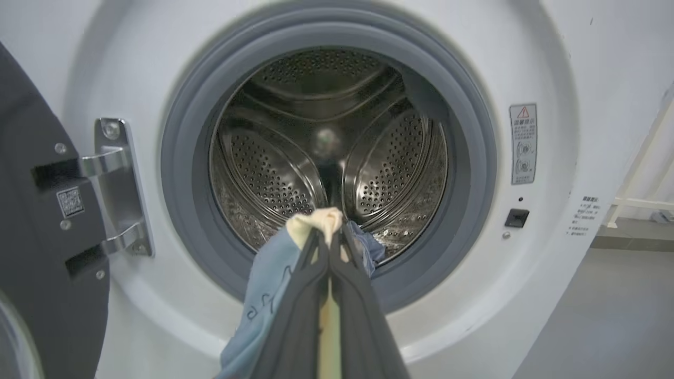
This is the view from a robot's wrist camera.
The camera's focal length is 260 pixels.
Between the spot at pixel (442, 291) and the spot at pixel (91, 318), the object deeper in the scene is the spot at pixel (442, 291).
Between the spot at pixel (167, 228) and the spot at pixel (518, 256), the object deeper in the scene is the spot at pixel (518, 256).
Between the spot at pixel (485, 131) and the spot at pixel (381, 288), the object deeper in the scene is the spot at pixel (381, 288).
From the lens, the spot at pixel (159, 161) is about 21 cm away.
